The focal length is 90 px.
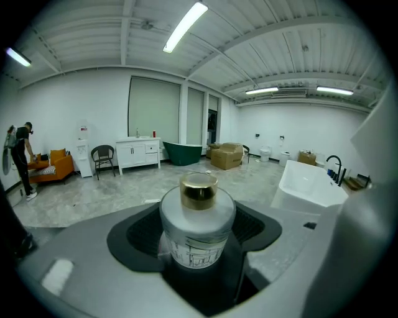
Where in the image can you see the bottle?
(198, 226)

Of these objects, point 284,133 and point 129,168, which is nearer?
point 129,168

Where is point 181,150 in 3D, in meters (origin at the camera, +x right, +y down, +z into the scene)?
(-0.474, -0.192, 2.502)

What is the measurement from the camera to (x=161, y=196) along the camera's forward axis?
1322mm

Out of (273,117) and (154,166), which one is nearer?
(154,166)

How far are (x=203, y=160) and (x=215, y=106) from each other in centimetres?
257.7

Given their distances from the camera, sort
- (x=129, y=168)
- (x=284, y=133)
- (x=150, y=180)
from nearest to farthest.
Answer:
1. (x=150, y=180)
2. (x=129, y=168)
3. (x=284, y=133)

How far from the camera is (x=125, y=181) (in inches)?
62.16

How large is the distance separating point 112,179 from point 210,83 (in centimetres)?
423.0

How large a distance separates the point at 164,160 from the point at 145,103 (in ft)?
6.070

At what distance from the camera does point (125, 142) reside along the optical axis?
68.54 inches

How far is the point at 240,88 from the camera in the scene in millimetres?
2972

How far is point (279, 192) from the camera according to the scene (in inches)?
21.70

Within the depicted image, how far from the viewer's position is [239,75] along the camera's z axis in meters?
2.355

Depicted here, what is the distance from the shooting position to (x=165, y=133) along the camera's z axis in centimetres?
292.6

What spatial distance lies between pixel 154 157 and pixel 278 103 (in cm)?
539.5

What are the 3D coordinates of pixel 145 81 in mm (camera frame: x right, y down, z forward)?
(-1581, -2252, 2090)

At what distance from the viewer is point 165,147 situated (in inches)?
98.93
